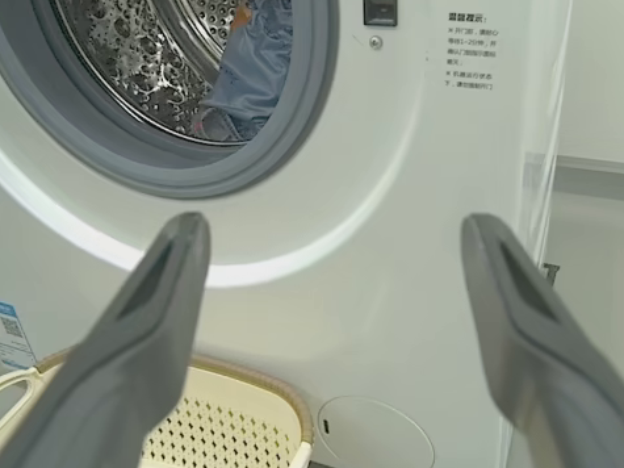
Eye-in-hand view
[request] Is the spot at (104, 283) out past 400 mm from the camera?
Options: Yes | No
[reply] Yes
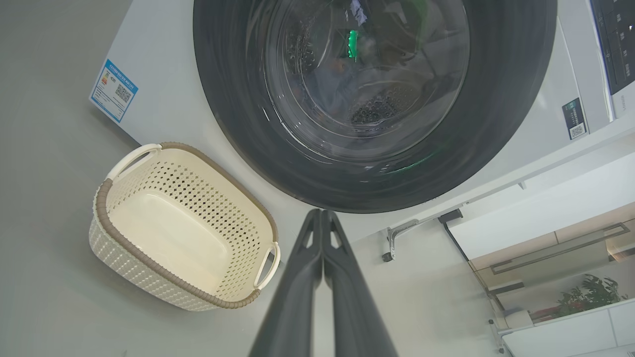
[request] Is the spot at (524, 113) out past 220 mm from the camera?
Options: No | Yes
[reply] Yes
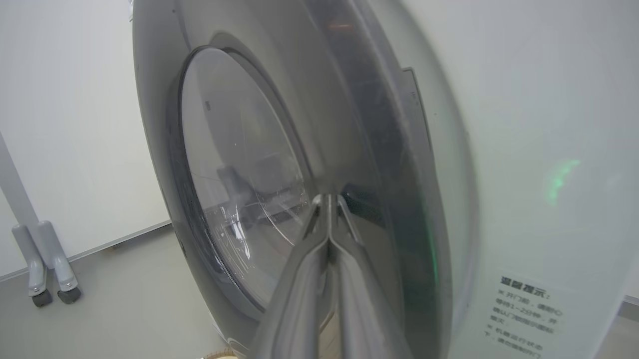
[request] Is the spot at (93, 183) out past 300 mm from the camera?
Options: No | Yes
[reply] Yes
